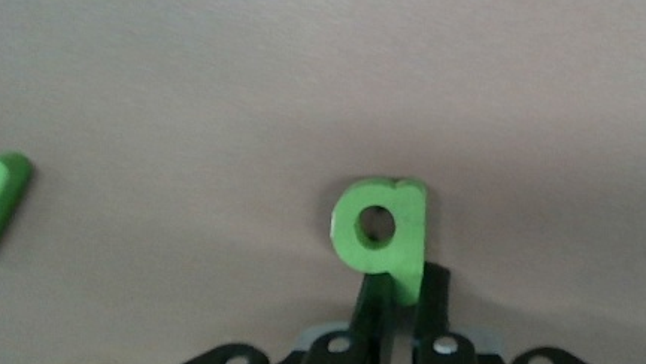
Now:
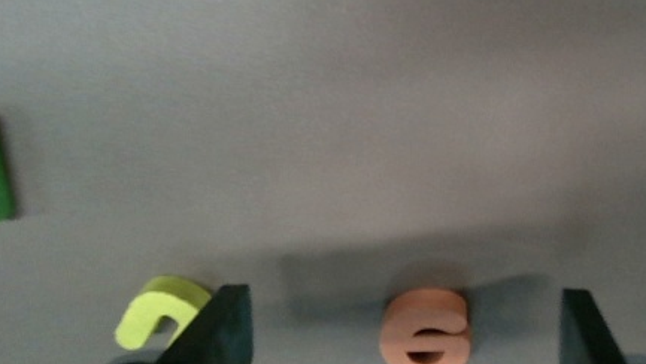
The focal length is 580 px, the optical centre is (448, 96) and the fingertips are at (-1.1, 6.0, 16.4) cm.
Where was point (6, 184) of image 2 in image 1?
[1, 228]
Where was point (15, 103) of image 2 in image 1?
[59, 168]
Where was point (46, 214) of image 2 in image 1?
[16, 271]
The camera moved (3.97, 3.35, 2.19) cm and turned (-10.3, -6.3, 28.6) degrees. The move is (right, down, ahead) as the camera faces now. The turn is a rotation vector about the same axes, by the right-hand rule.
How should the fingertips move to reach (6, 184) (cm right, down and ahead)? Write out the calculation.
In image 1: (1, 228)
Lens distortion: small
With the camera's turn undone = (1, 228) rotated by (10.3, 6.3, -28.6) degrees = (190, 280)
Shift in x = 190 - 6 = 184 px
Pixels from centre = 190 - 448 = -258 px
Depth = (focal length * move right - pixels from centre * move ahead) / shift = (580 * 3.97 - (-258) * 2.19) / 184 = (2302.6 - (-565.02)) / 184 = 2867.62 / 184 = 15.6 cm
Right of the camera: about -12.1 cm
Down from the camera: about 2.4 cm
Offset = (right, down, depth) - fingertips = (-12.1, 2.4, 15.6) - (-1.1, 6.0, 16.4) = (-11.0, -3.6, -0.8) cm
Between the fingers? no
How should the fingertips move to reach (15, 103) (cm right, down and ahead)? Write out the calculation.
In image 1: (59, 168)
Lens distortion: small
With the camera's turn undone = (59, 168) rotated by (10.3, 6.3, -28.6) degrees = (202, 213)
Shift in x = 202 - 15 = 187 px
Pixels from centre = 202 - 448 = -246 px
Depth = (focal length * move right - pixels from centre * move ahead) / shift = (580 * 3.97 - (-246) * 2.19) / 187 = (2302.6 - (-538.74)) / 187 = 2841.34 / 187 = 15.2 cm
Right of the camera: about -11.5 cm
Down from the camera: about 0.2 cm
Offset = (right, down, depth) - fingertips = (-11.5, 0.2, 15.2) - (-1.1, 6.0, 16.4) = (-10.4, -5.8, -1.2) cm
Between the fingers? no
